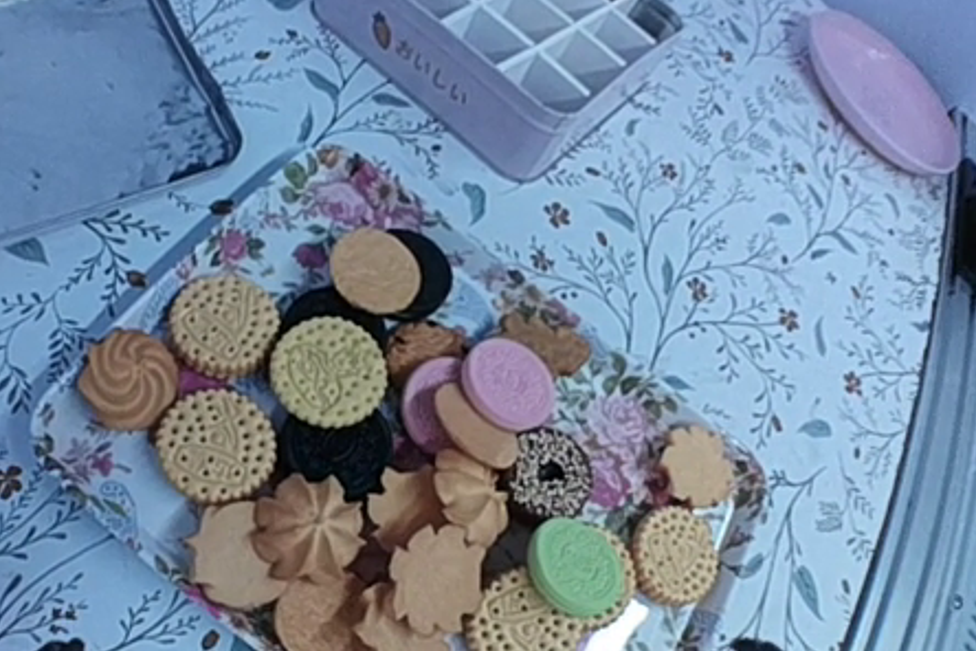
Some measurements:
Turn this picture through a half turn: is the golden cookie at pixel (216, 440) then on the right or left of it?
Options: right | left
right
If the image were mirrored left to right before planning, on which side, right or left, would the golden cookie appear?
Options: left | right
right
